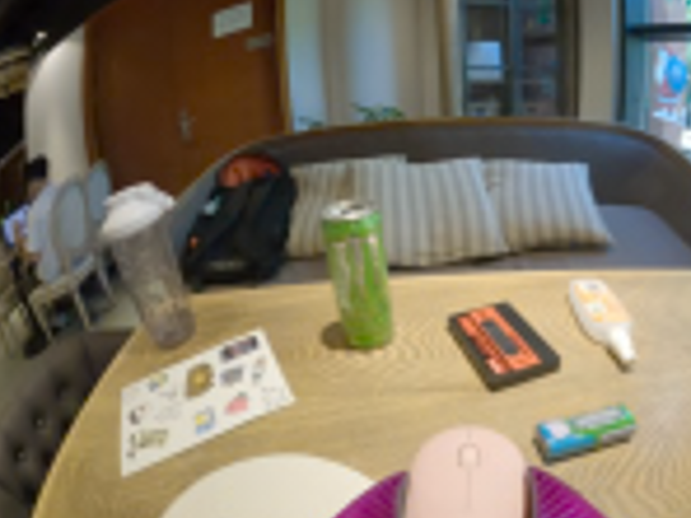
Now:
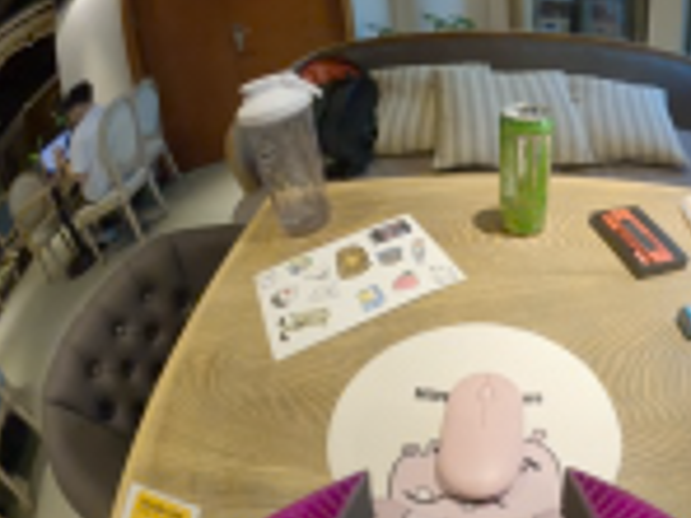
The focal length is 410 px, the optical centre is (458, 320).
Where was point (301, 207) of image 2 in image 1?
[163, 322]
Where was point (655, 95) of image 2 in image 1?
[576, 171]
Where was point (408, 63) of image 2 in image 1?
[326, 158]
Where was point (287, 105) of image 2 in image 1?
[141, 217]
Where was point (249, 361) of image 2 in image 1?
[104, 474]
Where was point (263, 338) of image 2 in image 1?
[117, 453]
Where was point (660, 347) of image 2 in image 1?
hidden
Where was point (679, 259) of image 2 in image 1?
[548, 360]
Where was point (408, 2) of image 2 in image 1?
[342, 91]
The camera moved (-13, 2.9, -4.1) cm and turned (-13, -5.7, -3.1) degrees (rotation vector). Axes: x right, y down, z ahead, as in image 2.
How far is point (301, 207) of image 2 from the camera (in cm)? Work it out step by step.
In image 1: (163, 322)
Lens distortion: too large to triangulate
Depth by eye ~ 48.1 cm
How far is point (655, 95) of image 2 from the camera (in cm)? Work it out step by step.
In image 1: (576, 171)
Lens distortion: too large to triangulate
Depth by eye ~ 111.6 cm
